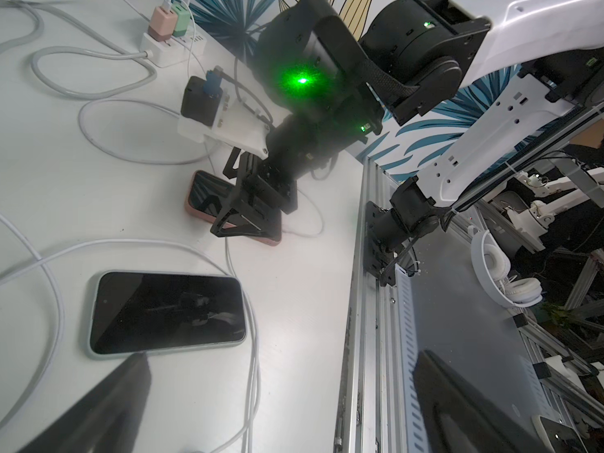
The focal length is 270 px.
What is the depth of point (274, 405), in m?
0.288
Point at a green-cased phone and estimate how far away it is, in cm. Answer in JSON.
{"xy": [168, 313], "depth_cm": 27.8}
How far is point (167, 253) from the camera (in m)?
0.319
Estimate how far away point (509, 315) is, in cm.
71.3
